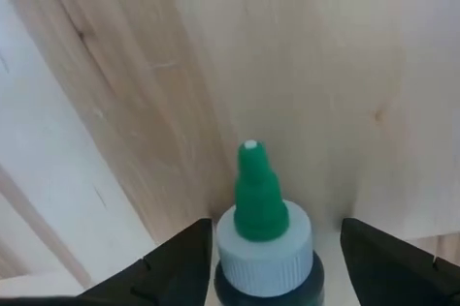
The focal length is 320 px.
To face the dark bottle at (266,282) head-on, the hand should translate 0.2 inches left and 0.0 inches down.
To grasp the white collar at (227,247), the jaws have to slide left.
